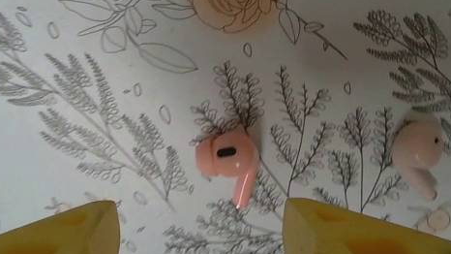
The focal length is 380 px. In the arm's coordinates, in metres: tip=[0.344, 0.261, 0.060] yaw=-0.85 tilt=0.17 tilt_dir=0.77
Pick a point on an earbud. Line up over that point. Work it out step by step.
Earbud: pixel (228, 154)
Where the gripper would land: (200, 142)
Gap right in the picture ≈ 0.009 m
Gap up in the picture ≈ 0.000 m
Picture right, in the arm's axes = (cos(yaw), sin(yaw)) = (cos(-0.85), sin(-0.85)) = (0.660, -0.751)
Picture up, in the arm's axes = (-sin(yaw), cos(yaw)) = (0.751, 0.660)
Move = gap right × picture right + gap up × picture up = 0.009 × (0.660, -0.751) + 0.000 × (0.751, 0.660) = (0.006, -0.007) m
New position = tip + move = (0.344, 0.261) + (0.006, -0.007) = (0.350, 0.254) m
Length of the move = √(0.006² + (-0.007)²) = 0.009 m
Lined up already (within 0.02 m)? 0.009 < 0.02, so yes
